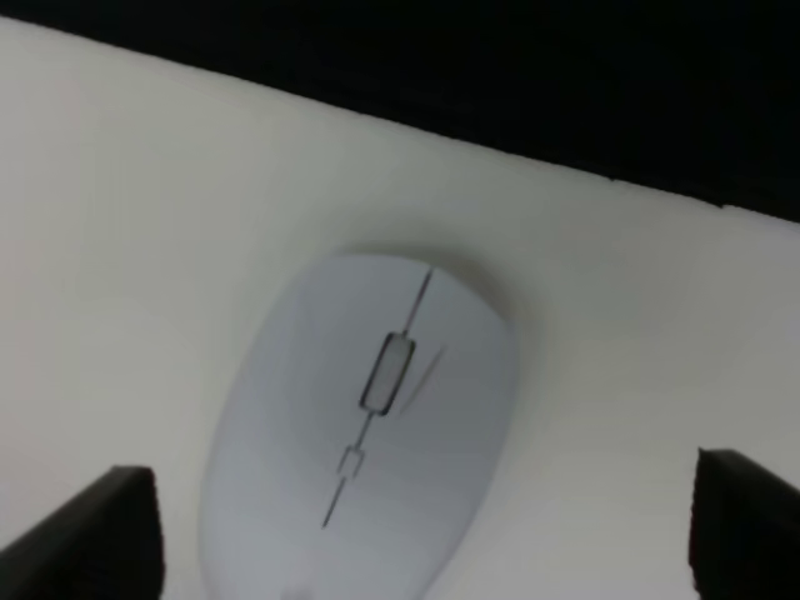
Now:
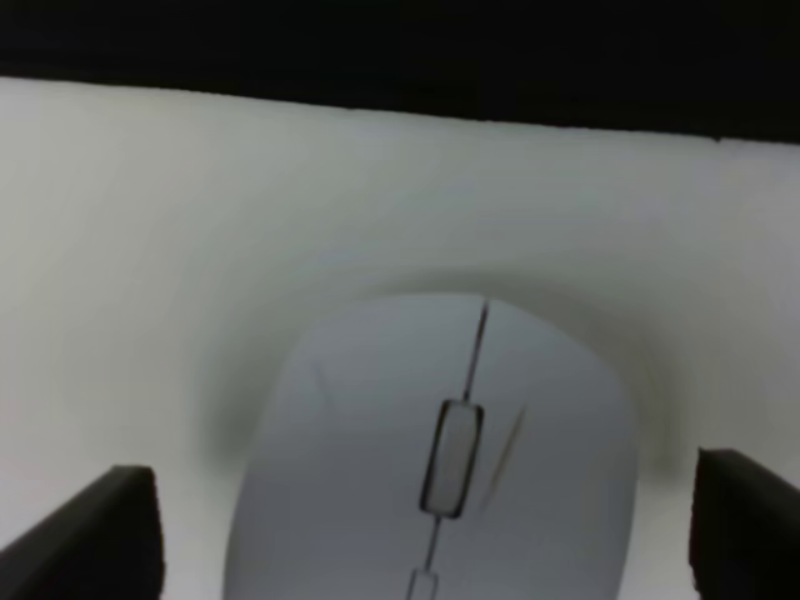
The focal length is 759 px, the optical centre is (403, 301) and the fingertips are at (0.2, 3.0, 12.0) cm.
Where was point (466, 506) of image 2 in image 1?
[392, 408]
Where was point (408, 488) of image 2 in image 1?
[351, 391]
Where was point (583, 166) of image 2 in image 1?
[517, 183]
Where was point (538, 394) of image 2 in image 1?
[453, 343]
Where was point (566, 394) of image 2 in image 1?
[474, 346]
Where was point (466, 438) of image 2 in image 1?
[400, 361]
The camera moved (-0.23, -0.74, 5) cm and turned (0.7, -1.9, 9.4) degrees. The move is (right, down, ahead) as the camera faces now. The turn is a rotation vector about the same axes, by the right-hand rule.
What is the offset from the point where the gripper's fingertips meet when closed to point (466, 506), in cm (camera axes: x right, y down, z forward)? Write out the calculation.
Match in image 1: (392, 408)
Lens distortion: small
Corrected for the turn = (392, 408) rotated by (-0.7, 1.9, -9.4) degrees = (435, 416)
Parallax in y = 416 - 506 = -90 px
Pixels from centre = 416 - 301 = 115 px
Depth = (focal length × move down - pixels from centre × move ahead) / parallax = (759 × (-0.74) - 115 × 5) / (-90) = (-561.66 - 575) / (-90) = -1136.66 / (-90) = 12.6 cm
Right of the camera = (x - centre x) × depth / focal length = (466 - 403) × 12.6 / 759 = 1.0 cm
Down from the camera = (y - centre y) × depth / focal length = (506 - 301) × 12.6 / 759 = 3.4 cm
From the fingertips = (right, down, depth) - fingertips = (1.0, 3.4, 12.6) - (0.2, 3.0, 12.0) = (0.8, 0.4, 0.6) cm
Would the fingertips close on that exact spot? yes
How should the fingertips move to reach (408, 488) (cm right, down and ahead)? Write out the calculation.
Match in image 1: (351, 391)
Lens distortion: small
Corrected for the turn = (351, 391) rotated by (-0.7, 1.9, -9.4) degrees = (392, 405)
Parallax in y = 405 - 488 = -83 px
Pixels from centre = 405 - 301 = 104 px
Depth = (focal length × move down - pixels from centre × move ahead) / parallax = (759 × (-0.74) - 104 × 5) / (-83) = (-561.66 - 520) / (-83) = -1081.66 / (-83) = 13.0 cm
Right of the camera = (x - centre x) × depth / focal length = (408 - 403) × 13.0 / 759 = 0.1 cm
Down from the camera = (y - centre y) × depth / focal length = (488 - 301) × 13.0 / 759 = 3.2 cm
From the fingertips = (right, down, depth) - fingertips = (0.1, 3.2, 13.0) - (0.2, 3.0, 12.0) = (-0.1, 0.2, 1.0) cm
Would the fingertips close on that exact spot? maybe
